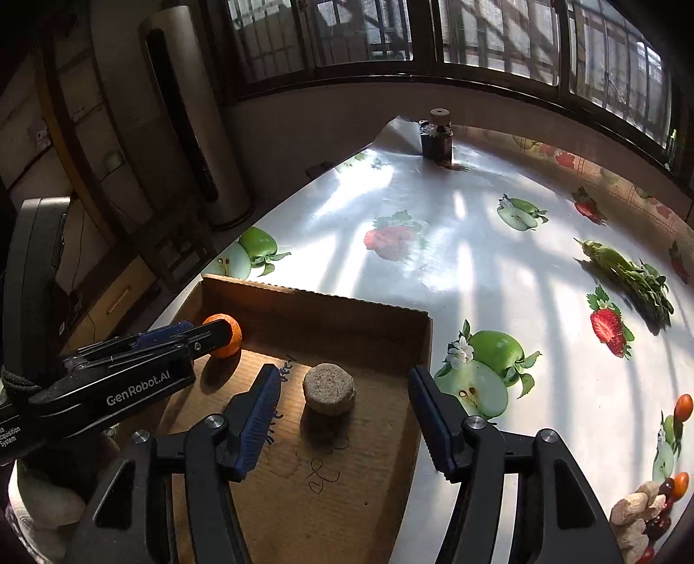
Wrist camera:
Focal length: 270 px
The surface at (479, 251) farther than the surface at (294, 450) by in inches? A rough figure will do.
4
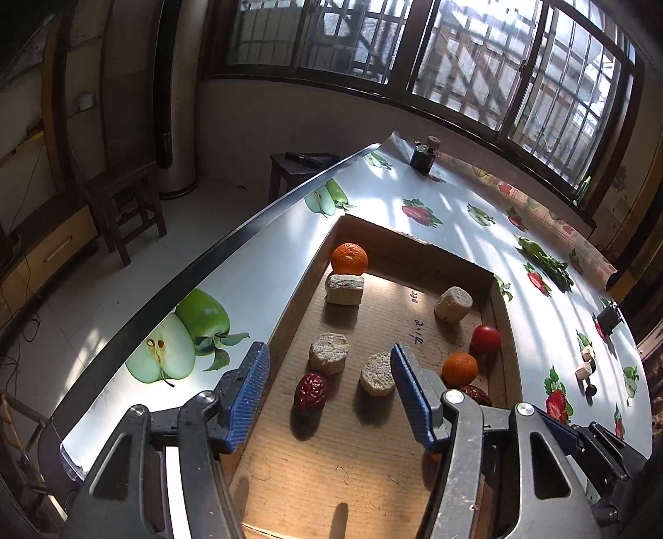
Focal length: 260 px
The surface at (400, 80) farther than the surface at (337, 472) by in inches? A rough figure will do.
34
